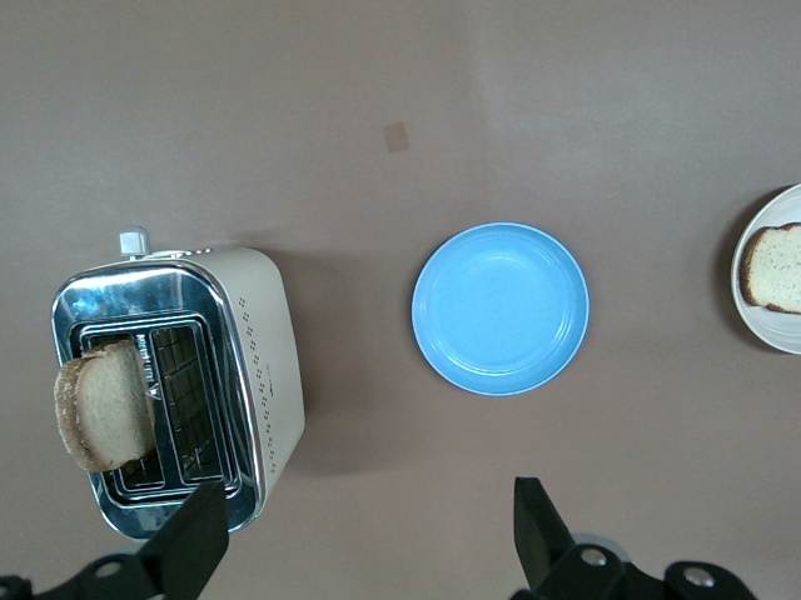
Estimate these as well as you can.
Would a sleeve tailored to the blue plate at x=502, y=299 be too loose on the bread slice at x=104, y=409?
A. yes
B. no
A
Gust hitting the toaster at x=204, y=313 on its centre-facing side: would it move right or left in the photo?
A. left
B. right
A
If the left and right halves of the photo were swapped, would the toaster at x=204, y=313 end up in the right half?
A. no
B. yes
B
